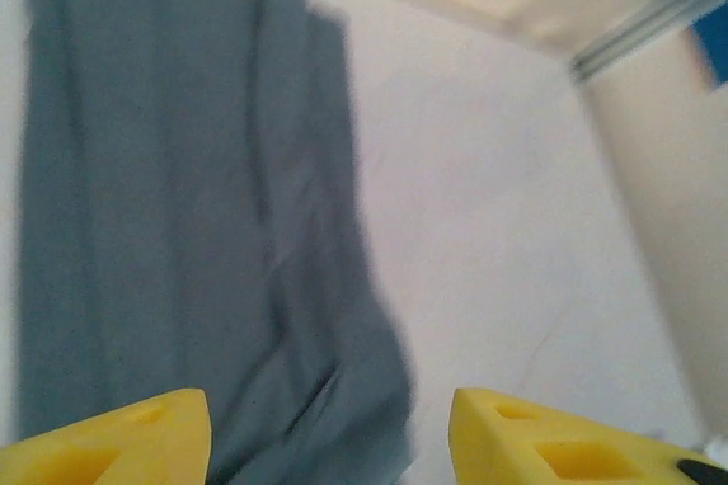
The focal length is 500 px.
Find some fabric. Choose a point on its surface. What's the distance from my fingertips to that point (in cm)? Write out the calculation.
Where the fingertips would meet: at (330, 413), depth ≈ 9.4 cm
Fabric: at (192, 257), depth ≈ 33.1 cm
Forward = object depth − fingertip depth = 33.1 − 9.4 = 23.7 cm
Right of the fingertips ≈ -8.7 cm
Down from the fingertips ≈ -1.6 cm
Distance = √(forward² + right² + down²) = √(23.7² + (-8.7)² + (-1.6)²) = 25.3 cm
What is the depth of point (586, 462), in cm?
7.2
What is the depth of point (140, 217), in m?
0.32
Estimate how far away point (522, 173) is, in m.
0.57
